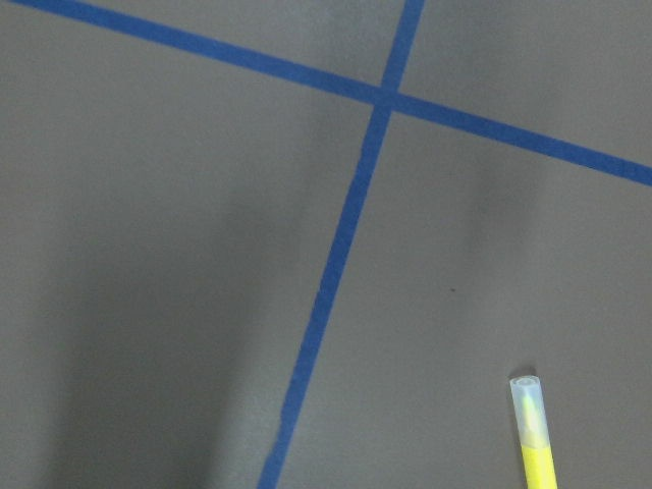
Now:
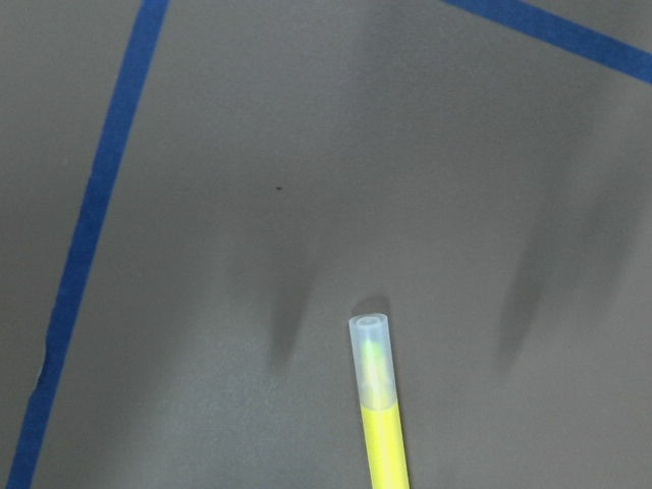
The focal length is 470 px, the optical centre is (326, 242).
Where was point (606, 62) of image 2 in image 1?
out of view
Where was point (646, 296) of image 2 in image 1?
out of view
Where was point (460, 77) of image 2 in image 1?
[558, 171]
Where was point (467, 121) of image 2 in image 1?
[562, 203]
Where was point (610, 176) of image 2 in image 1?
out of view
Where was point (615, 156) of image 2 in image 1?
out of view
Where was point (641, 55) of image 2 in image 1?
out of view
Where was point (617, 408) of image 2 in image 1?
out of view
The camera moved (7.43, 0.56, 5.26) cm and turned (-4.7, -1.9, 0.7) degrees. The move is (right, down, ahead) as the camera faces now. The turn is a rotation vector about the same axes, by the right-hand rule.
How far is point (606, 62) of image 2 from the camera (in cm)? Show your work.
In image 1: out of view, so can't triangulate
Depth by eye ≈ 17.9 cm
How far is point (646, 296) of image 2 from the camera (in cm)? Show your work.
In image 1: out of view, so can't triangulate
Depth by eye ≈ 19.5 cm
